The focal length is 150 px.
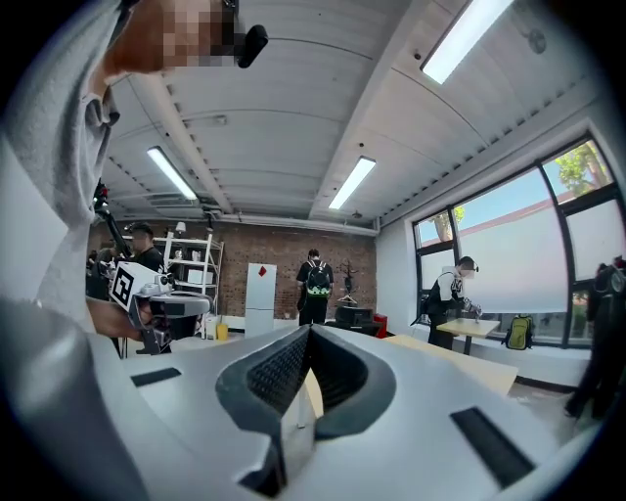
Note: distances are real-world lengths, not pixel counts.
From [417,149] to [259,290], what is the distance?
3.275m

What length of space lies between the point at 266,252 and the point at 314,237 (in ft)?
3.976

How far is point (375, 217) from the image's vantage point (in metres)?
3.656

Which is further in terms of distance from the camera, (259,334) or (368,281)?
(368,281)

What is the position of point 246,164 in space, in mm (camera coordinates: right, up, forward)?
(-1005, 1375, 1974)

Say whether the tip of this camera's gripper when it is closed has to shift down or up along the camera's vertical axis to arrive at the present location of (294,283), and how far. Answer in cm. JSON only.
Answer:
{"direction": "down", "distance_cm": 61.4}

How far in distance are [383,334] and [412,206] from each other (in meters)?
2.683

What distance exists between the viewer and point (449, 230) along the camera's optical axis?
2.100 meters

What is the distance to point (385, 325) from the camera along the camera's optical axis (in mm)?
2756

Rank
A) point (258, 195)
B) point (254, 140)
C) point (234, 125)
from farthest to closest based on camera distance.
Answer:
point (258, 195) → point (254, 140) → point (234, 125)

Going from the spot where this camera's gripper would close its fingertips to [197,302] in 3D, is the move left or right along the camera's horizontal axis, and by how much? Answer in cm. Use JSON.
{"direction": "left", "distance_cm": 18.4}

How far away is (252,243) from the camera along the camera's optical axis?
3300mm

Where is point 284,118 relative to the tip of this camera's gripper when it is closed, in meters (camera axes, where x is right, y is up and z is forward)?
(-0.299, 1.527, 1.162)

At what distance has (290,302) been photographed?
10.592 feet

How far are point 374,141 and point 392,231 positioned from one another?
231.2cm

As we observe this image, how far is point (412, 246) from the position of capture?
9.367 ft

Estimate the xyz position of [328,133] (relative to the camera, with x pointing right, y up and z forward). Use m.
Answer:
(0.187, 1.417, 1.455)

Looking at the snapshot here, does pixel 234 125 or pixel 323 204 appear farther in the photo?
pixel 323 204

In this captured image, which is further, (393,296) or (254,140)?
(393,296)

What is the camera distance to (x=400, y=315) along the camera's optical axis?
279.5 cm

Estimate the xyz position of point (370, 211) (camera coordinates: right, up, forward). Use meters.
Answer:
(1.393, 1.017, 3.357)

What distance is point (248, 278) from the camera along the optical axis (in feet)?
8.377

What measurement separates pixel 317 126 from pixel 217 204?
8.833 ft

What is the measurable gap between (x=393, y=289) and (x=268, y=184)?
3.435m

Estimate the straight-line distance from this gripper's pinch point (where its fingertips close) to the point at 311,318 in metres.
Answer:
2.405

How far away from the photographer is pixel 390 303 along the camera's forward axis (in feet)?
10.307

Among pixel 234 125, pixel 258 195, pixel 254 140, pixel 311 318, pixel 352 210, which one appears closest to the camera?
pixel 234 125
